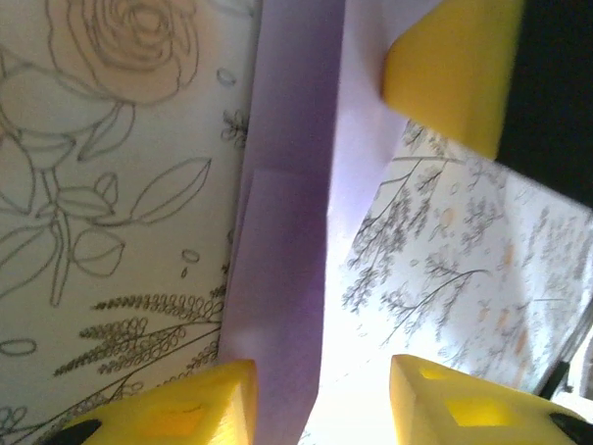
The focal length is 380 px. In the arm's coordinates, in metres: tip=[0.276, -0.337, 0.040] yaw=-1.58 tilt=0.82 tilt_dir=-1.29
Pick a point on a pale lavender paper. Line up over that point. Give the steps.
Pale lavender paper: pixel (323, 136)
Going straight down, the gripper lands at: (283, 352)
Error right in the image ~ 0.011 m
Error up in the image ~ 0.057 m
Image right, in the arm's axes = (cos(yaw), sin(yaw)) = (cos(-1.58), sin(-1.58)) = (-0.009, -1.000)
Image up, in the arm's axes = (-sin(yaw), cos(yaw)) = (1.000, -0.009)
Move = error right * image right + error up * image up = 0.011 * (-0.009, -1.000) + 0.057 * (1.000, -0.009) = (0.057, -0.012) m
Target = tip + move = (0.276, -0.337) + (0.057, -0.012) = (0.333, -0.349) m
Length of the move = sqrt(0.057**2 + (-0.012)**2) = 0.058 m
Lined up before moving (within 0.02 m)? 0.058 >= 0.02, so no
